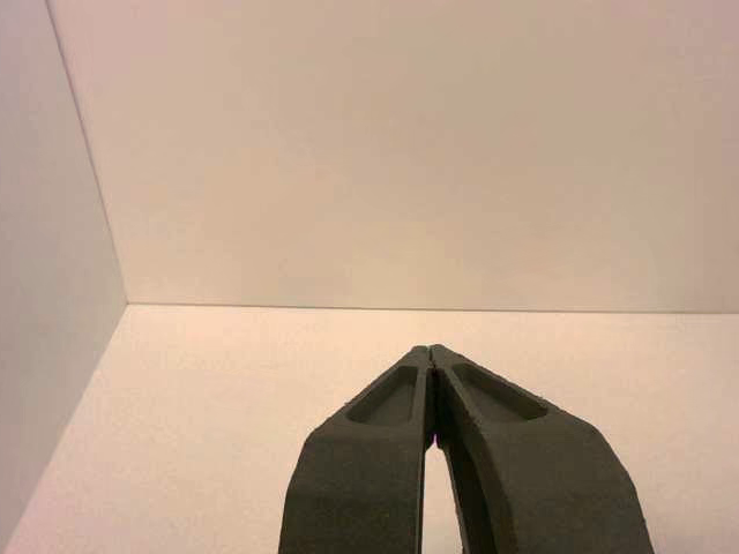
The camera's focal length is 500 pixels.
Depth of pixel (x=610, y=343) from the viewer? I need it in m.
0.684 meters
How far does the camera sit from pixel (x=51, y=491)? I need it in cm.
49.3 centimeters
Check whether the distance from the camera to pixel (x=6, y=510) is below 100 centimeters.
yes
